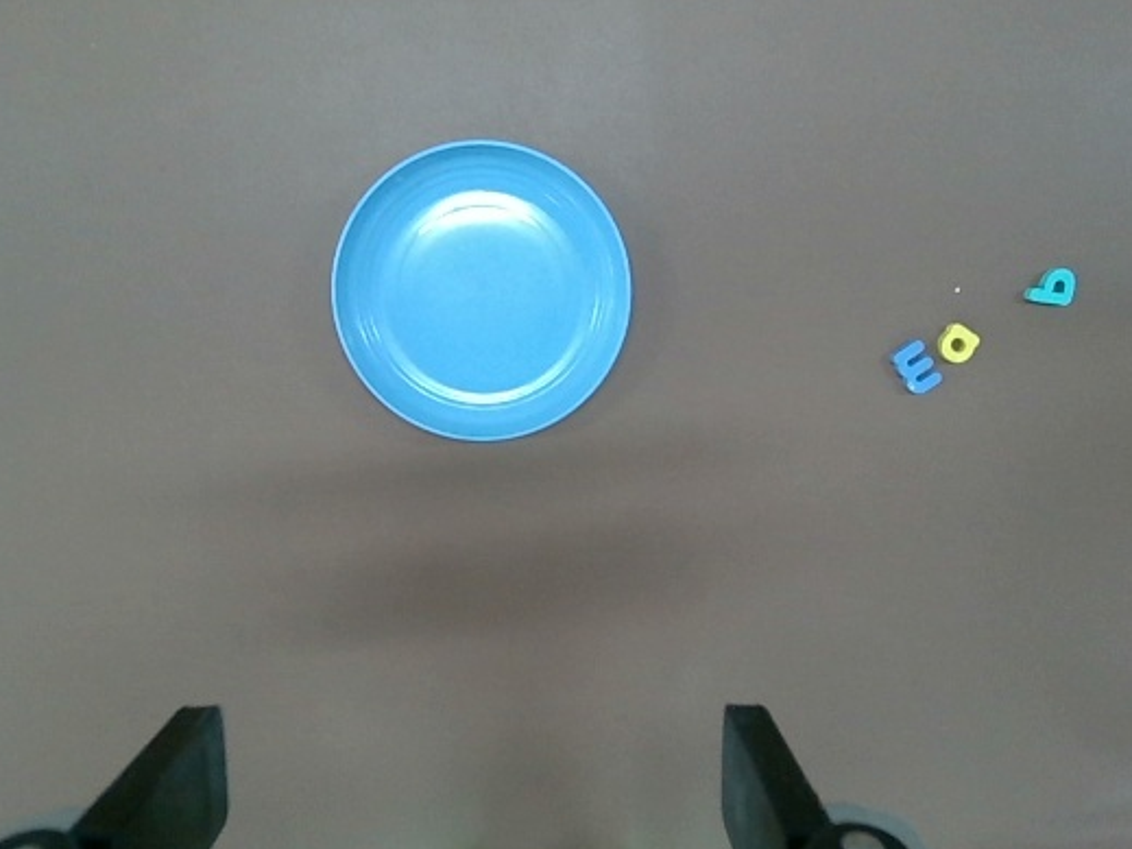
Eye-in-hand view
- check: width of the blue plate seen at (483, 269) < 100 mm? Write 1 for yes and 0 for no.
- 0
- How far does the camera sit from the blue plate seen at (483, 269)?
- 572 mm.
